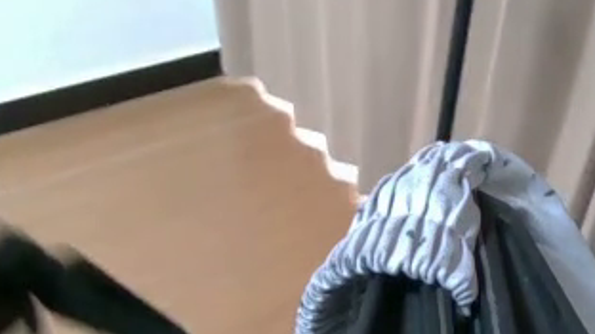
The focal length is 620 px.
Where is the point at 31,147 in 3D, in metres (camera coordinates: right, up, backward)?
(-0.703, 0.043, -1.846)

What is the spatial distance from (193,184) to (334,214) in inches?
15.05

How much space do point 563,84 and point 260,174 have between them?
3.185 ft

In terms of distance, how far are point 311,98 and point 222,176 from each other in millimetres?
356

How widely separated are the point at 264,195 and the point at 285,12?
0.453 metres

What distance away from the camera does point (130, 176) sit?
169.9 cm

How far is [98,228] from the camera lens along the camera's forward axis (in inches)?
61.38

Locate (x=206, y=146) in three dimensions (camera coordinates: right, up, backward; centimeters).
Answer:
(-23.3, 5.1, -176.5)

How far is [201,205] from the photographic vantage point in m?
1.582

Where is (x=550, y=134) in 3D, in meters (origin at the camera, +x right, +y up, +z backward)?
(0.349, 0.047, -0.831)

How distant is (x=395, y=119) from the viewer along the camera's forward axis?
1.221 m

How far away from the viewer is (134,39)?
79.68 inches

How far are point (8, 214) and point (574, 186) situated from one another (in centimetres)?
134.5

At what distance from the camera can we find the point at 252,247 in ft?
4.736

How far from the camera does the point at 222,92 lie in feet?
6.447

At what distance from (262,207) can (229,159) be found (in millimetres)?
217

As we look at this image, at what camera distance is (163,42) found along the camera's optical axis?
2055mm

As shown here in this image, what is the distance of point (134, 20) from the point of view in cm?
200.3
